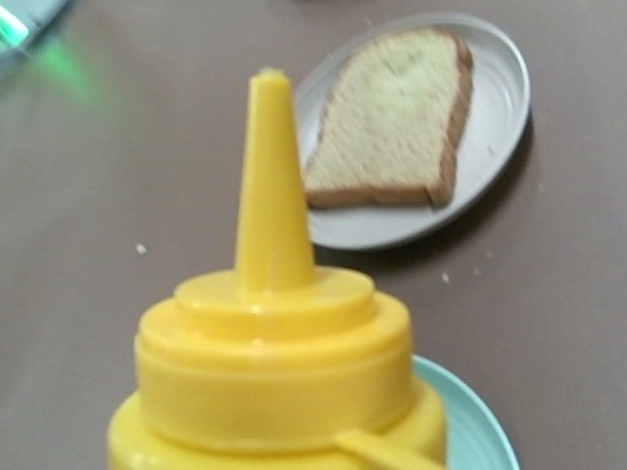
(1) What's the depth to the bottle at (270, 450)? No need to be exact.
Solution: ~8 cm.
(2) How distant is the spot at pixel (572, 97) from the bottle at (270, 450)? No need to be exact.
Solution: ~39 cm.
(3) I'd like to know the distance between the spot at pixel (519, 232) and the spot at pixel (147, 67). No need to be exact.
Solution: ~50 cm.
(4) Between the spot at pixel (519, 232) and the spot at pixel (541, 37), which is at greater depth?
Solution: The spot at pixel (541, 37).
(5) distance from camera to the spot at pixel (572, 97)? No need to be exact.
Solution: ~42 cm.
